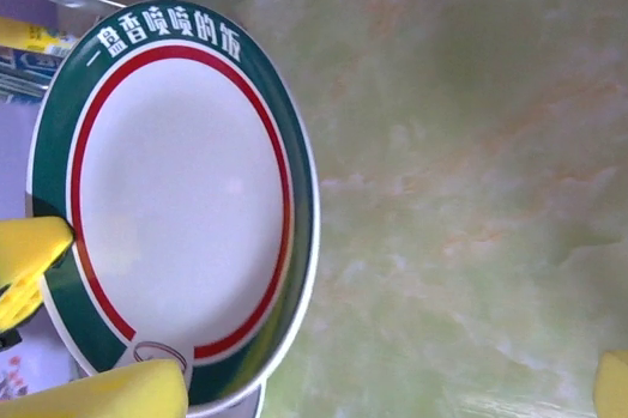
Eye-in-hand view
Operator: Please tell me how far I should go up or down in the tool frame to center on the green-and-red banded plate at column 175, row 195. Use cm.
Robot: 2.0cm down
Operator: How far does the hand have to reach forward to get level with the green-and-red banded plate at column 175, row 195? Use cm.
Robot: 13.0cm
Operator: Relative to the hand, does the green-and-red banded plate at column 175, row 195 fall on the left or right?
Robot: left
